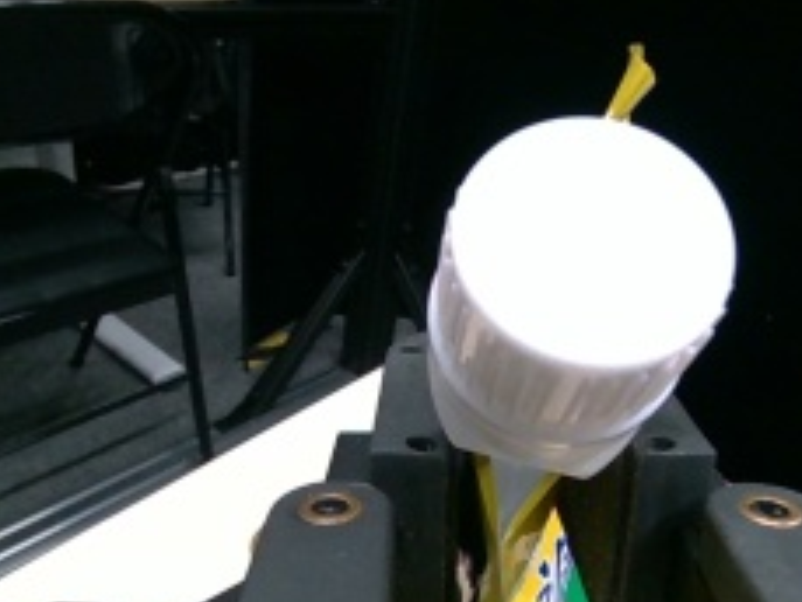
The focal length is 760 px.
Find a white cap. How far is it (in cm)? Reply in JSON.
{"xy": [586, 253], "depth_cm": 6.6}
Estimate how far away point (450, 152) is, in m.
1.308
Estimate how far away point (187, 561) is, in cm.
39.3
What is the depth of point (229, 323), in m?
1.729
